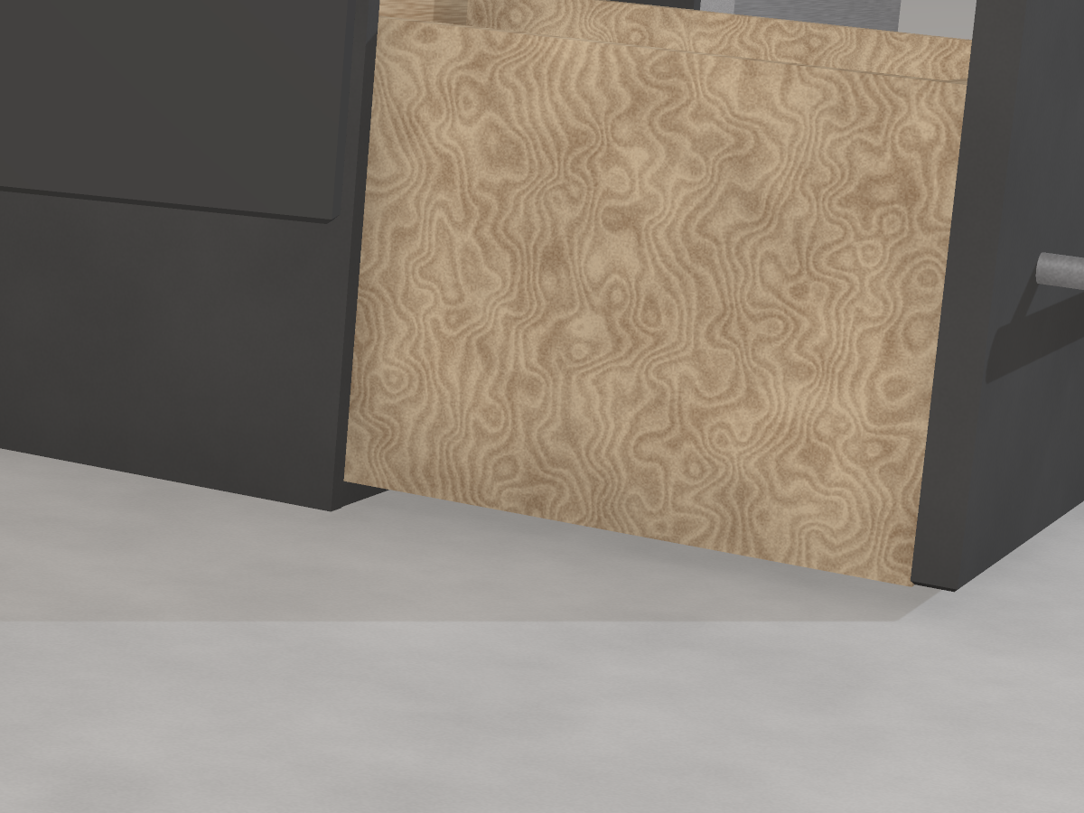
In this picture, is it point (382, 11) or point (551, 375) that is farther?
point (382, 11)

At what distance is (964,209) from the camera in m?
0.679

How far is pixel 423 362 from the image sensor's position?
0.746 meters

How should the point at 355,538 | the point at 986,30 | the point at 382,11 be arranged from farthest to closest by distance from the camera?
the point at 382,11
the point at 355,538
the point at 986,30

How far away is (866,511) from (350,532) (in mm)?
132

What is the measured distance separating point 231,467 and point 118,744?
0.221 m

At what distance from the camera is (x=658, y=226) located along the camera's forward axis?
71.4 cm

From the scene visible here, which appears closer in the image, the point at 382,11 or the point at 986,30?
the point at 986,30

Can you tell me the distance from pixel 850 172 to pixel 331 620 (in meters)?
0.167

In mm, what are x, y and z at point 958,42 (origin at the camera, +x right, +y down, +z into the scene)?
(129, -113, 886)

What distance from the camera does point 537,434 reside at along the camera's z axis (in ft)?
2.413

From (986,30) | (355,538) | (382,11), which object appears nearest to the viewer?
(986,30)

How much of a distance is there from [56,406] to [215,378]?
2.03 inches

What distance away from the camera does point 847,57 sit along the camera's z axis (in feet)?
2.958

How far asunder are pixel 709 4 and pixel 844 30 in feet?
4.586

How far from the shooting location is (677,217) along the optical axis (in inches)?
28.01

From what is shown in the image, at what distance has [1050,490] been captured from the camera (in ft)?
2.520

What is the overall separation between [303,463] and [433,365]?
0.144 ft

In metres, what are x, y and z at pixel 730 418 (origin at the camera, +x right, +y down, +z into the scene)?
(0.047, 0.003, 0.713)

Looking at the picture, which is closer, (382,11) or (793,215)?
(793,215)

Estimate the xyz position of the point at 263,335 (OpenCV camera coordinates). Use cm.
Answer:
(-7.3, -1.9, 75.2)

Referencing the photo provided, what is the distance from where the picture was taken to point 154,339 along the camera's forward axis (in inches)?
30.16

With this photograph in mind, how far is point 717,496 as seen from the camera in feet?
2.354
